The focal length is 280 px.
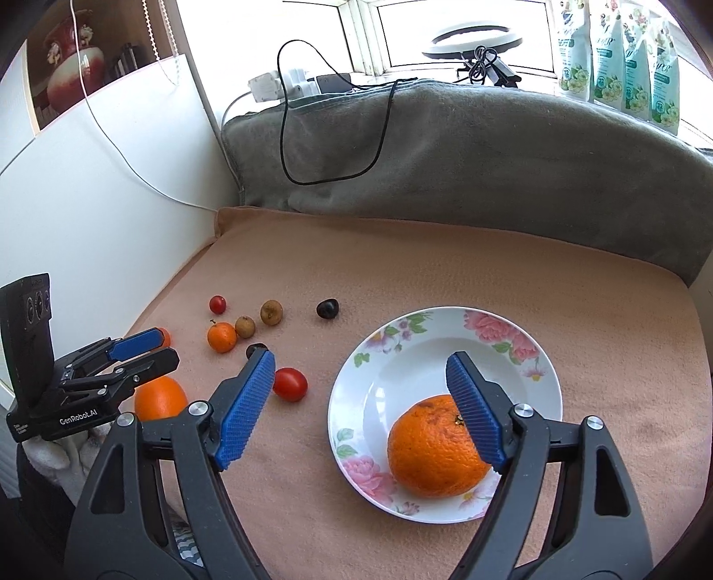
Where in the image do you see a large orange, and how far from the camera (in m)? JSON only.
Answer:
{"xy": [435, 451], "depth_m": 0.128}

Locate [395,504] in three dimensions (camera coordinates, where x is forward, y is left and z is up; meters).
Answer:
(0.134, -0.025, -0.144)

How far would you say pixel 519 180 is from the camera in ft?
0.824

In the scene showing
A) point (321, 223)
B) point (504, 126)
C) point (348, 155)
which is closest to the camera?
point (504, 126)

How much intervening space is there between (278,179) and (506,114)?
374 mm

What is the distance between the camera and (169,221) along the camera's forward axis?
0.402 meters

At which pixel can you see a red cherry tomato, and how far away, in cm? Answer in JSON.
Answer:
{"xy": [291, 384], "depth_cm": 22.6}

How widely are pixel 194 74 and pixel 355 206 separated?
1.369 ft

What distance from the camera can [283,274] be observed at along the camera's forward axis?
0.374 meters

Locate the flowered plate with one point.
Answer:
(446, 348)

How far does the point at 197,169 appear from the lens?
0.424 m

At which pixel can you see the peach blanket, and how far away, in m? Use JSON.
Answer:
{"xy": [446, 268], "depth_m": 0.312}

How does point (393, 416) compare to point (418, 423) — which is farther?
point (393, 416)

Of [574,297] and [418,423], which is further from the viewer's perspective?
[574,297]

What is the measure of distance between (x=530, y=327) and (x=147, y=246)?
566 millimetres

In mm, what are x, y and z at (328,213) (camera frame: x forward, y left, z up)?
(415, 46, 107)

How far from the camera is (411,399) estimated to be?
212mm

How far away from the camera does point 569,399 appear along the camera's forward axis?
17.0cm

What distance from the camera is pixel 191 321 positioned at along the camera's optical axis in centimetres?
34.6

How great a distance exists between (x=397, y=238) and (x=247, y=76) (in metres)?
0.482

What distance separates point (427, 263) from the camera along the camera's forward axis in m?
0.325
